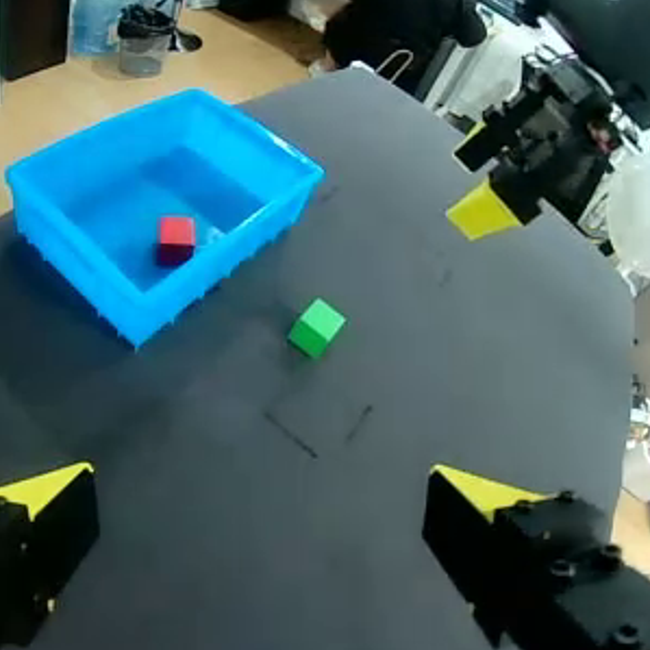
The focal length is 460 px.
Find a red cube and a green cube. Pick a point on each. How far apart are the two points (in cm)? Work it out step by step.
Red cube: pixel (179, 235), depth ≈ 36.0 cm
Green cube: pixel (316, 327), depth ≈ 35.3 cm
Offset in the image plane ≈ 13.0 cm
Depth offset = 36.0 - 35.3 = 0.7 cm
Straight-line distance = √(offset in the image plane² + depth offset²) = √(13.0² + 0.7²) = 13.0 cm
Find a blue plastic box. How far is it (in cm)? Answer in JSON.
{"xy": [75, 242], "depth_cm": 28.4}
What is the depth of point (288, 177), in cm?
42.3
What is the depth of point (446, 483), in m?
0.099
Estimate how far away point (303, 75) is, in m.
2.282
